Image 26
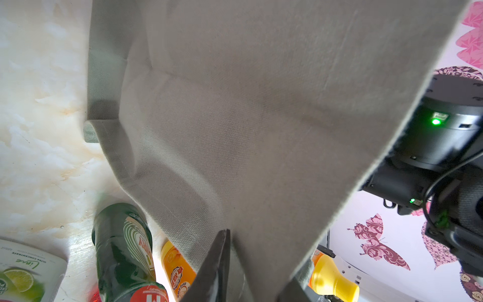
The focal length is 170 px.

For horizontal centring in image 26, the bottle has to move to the right.
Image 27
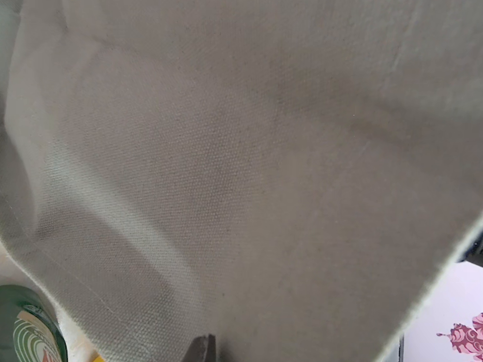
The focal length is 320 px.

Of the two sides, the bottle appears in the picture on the left.
